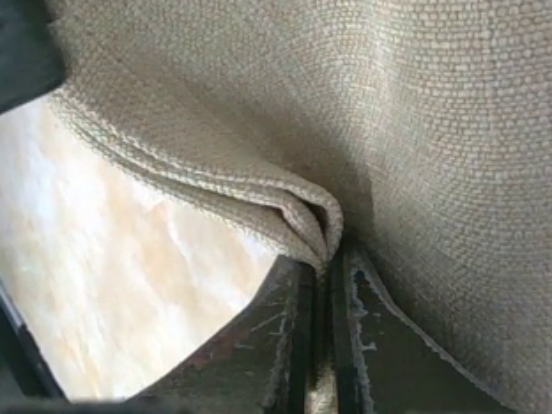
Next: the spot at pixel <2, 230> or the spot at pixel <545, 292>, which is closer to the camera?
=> The spot at pixel <545, 292> sits closer.
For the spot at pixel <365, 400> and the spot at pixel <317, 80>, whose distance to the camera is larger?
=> It would be the spot at pixel <317, 80>.
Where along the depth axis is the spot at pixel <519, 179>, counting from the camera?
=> Looks like 11 centimetres.
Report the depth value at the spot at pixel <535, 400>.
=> I'd estimate 12 centimetres.
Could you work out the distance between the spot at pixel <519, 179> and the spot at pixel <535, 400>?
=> Just about 4 centimetres.
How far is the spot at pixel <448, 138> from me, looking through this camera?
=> It's roughly 11 centimetres from the lens.
